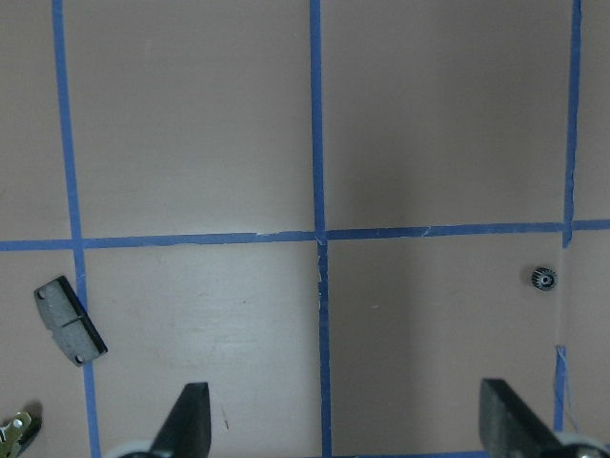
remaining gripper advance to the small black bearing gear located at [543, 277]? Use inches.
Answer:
The axial distance from the jaws to the small black bearing gear located at [543, 277] is 10.8 inches.
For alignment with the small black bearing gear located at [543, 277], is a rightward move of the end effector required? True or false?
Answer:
True.
